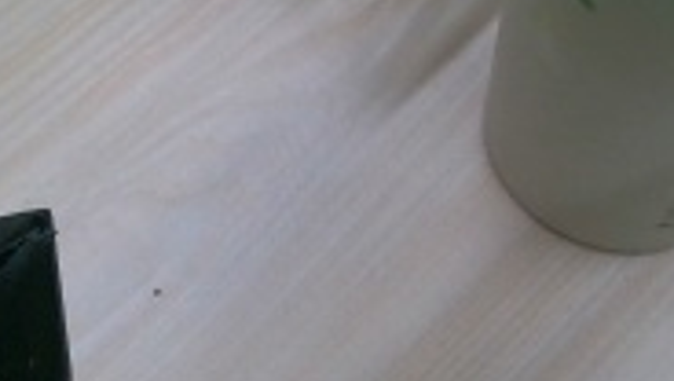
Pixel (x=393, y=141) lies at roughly 24 centimeters from the camera.
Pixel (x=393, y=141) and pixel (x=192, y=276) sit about 7 centimeters from each other.
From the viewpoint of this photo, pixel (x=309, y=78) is 25 centimeters away.
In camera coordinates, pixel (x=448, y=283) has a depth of 22 centimeters.
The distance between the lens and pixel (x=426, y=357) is 21 centimeters.
